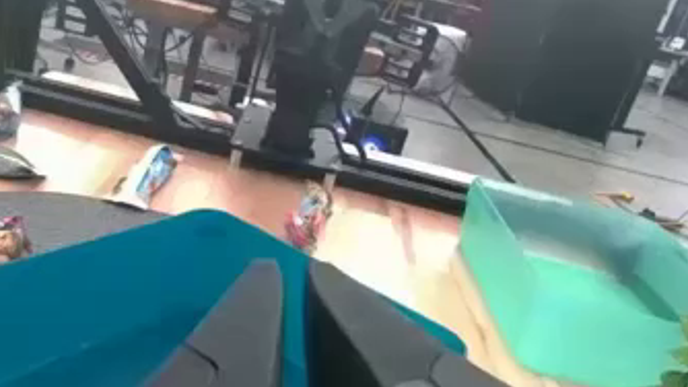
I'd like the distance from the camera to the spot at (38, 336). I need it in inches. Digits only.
12.7
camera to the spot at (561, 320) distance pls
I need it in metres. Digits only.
0.484
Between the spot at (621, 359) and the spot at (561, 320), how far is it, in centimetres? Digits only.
5.0
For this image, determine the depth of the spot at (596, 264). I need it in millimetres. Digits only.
732
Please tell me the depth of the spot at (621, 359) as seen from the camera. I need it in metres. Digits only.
0.492
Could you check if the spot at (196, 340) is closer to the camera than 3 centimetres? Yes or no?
No
